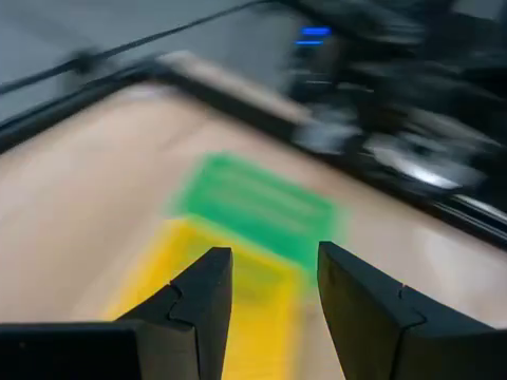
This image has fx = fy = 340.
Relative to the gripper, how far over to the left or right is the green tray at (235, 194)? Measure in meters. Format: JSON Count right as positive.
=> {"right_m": -0.018}
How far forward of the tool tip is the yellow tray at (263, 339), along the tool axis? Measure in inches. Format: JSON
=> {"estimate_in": 4.7}
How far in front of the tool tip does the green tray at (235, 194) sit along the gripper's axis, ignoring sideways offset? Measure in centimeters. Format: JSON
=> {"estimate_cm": 26.3}
